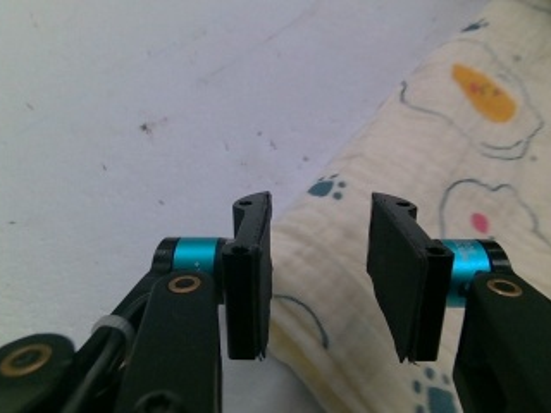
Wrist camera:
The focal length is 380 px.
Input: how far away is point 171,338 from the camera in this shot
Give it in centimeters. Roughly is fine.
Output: About 6 centimeters
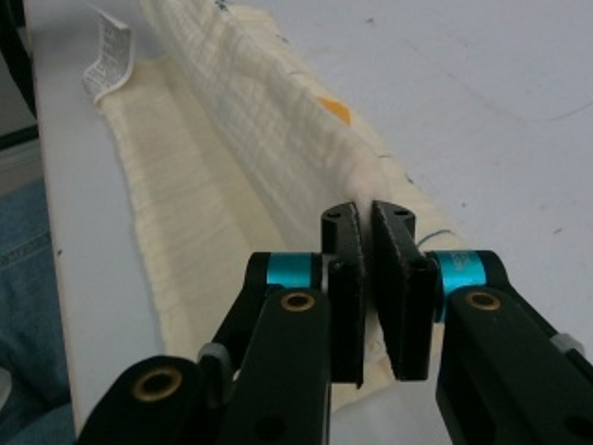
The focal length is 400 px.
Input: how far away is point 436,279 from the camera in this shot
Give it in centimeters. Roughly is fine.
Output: About 7 centimeters
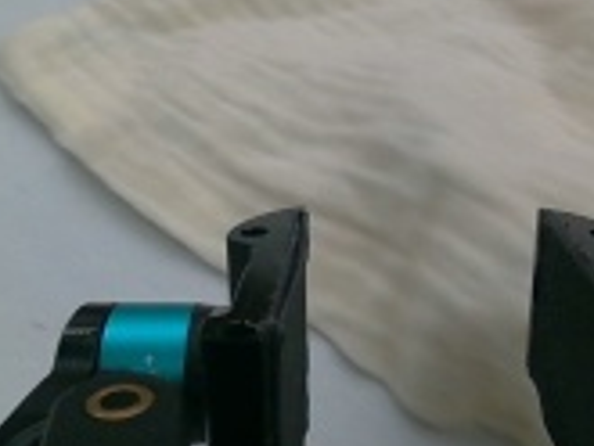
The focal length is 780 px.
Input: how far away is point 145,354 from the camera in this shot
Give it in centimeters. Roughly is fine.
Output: About 8 centimeters
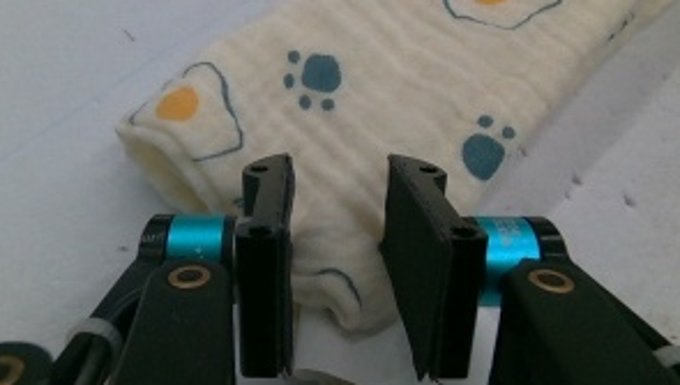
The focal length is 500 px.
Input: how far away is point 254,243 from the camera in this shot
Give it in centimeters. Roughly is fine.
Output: About 7 centimeters
